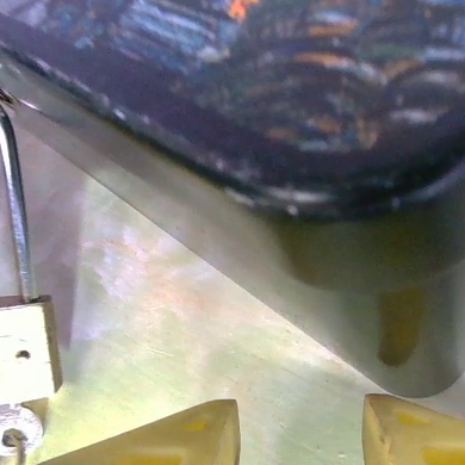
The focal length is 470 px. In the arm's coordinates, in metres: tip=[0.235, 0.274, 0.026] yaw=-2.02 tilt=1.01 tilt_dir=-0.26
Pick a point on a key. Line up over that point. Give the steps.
Key: pixel (4, 427)
Spot straight below the gripper: (321, 431)
Error right in the picture ≈ -0.089 m
Error up in the picture ≈ 0.006 m
Picture right, in the arm's axes = (cos(yaw), sin(yaw)) = (cos(-2.02), sin(-2.02)) = (-0.434, -0.901)
Picture up, in the arm's axes = (-sin(yaw), cos(yaw)) = (0.901, -0.434)
Move = error right × picture right + error up × picture up = -0.089 × (-0.434, -0.901) + 0.006 × (0.901, -0.434) = (0.044, 0.078) m
Goal = tip + move = (0.235, 0.274) + (0.044, 0.078) = (0.279, 0.352) m
Distance to move = √(0.044² + 0.078²) = 0.090 m
Lined up to begin with (within 0.02 m)? 0.090 ≥ 0.02, so no
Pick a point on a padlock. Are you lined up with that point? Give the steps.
Padlock: pixel (12, 348)
Spot straight below the gripper: (321, 431)
Error right in the picture ≈ -0.074 m
Error up in the picture ≈ 0.021 m
Picture right, in the arm's axes = (cos(yaw), sin(yaw)) = (cos(-2.02), sin(-2.02)) = (-0.434, -0.901)
Picture up, in the arm's axes = (-sin(yaw), cos(yaw)) = (0.901, -0.434)
Move = error right × picture right + error up × picture up = -0.074 × (-0.434, -0.901) + 0.021 × (0.901, -0.434) = (0.051, 0.058) m
Goal = tip + move = (0.235, 0.274) + (0.051, 0.058) = (0.286, 0.332) m
Distance to move = √(0.051² + 0.058²) = 0.077 m
Lined up (within 0.02 m)? 0.077 ≥ 0.02, so no
